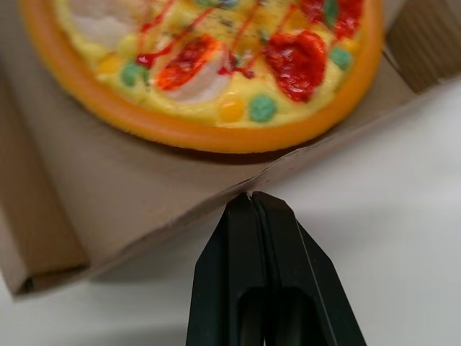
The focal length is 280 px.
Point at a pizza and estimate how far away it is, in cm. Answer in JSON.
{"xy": [256, 65], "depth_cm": 12.2}
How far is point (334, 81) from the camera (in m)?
0.127
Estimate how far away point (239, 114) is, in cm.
11.7
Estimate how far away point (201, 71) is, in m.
0.116
